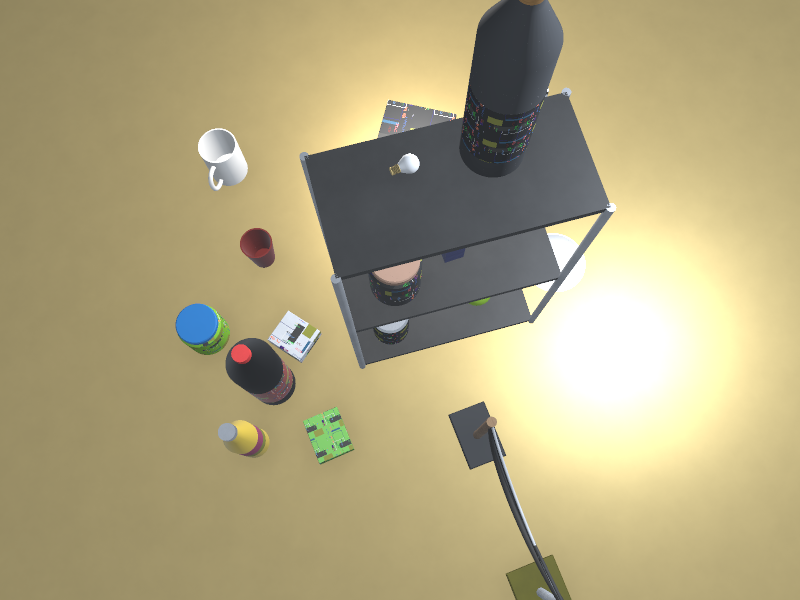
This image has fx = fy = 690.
Give the depth of the jar at (202, 329) relative to the camera. (in m) Digits only. 1.36
i need the depth for the bottle at (244, 438)
(in m) Digits only. 1.24
What depth does the camera see the box at (294, 336) at? (in m) Digits only. 1.43
Determine whether the mug at (220, 150) is located at a distance greater than 3 m from the camera. no
Please tell me the depth of pixel (347, 207) as seen from the camera. (in m) Digits only. 0.90
What is the distance between the jar at (202, 329) and the box at (294, 336), measured point to point? (in m) Digits only. 0.18
So how far away from us is pixel (136, 520) in this picture? (in m) Digits only. 1.36
